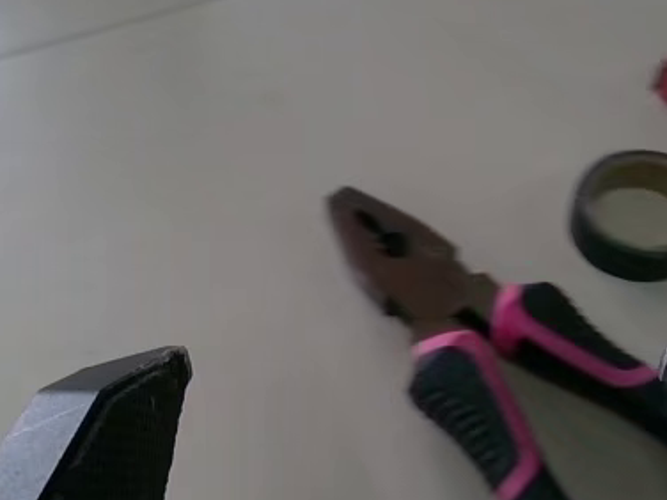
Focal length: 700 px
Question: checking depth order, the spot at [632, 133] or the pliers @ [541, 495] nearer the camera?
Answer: the pliers @ [541, 495]

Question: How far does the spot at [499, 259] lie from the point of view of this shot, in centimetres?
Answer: about 19.4 centimetres

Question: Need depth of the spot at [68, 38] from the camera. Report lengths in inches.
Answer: about 11.1 inches

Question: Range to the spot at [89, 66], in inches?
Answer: about 10.6 inches

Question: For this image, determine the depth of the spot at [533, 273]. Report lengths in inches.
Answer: about 7.5 inches

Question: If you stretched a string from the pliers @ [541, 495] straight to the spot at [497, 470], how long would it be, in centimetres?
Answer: about 1.1 centimetres

